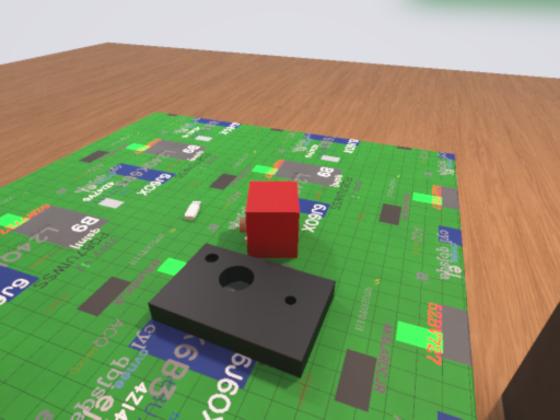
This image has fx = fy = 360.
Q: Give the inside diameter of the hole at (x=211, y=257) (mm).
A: 15 mm
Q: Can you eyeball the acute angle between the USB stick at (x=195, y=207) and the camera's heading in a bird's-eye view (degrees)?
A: 5°
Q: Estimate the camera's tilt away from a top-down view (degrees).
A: 57°
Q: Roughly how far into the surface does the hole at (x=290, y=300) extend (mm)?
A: 11 mm
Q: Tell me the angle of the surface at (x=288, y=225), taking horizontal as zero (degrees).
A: 90°
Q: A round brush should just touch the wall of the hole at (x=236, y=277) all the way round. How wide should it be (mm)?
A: 36 mm
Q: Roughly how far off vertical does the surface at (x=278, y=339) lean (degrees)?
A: 90°
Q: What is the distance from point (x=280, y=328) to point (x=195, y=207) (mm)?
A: 247 mm
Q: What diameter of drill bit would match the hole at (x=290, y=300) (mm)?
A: 11 mm
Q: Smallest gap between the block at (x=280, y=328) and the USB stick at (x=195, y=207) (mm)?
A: 82 mm
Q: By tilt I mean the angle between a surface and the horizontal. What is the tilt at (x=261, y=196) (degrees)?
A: 0°
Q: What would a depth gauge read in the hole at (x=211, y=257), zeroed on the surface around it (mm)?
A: 8 mm
